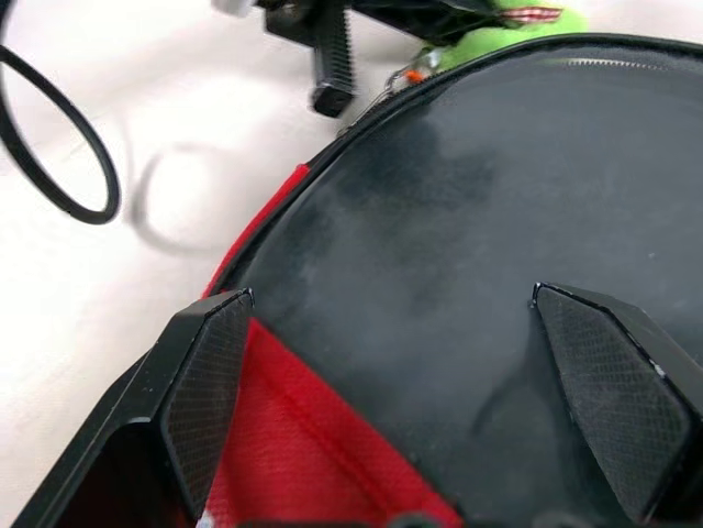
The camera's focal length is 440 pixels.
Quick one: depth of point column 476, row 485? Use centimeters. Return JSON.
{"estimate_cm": 8.9}
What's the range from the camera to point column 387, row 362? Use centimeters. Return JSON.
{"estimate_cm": 10.0}
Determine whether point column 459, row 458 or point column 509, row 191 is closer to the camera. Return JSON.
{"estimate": "point column 459, row 458"}
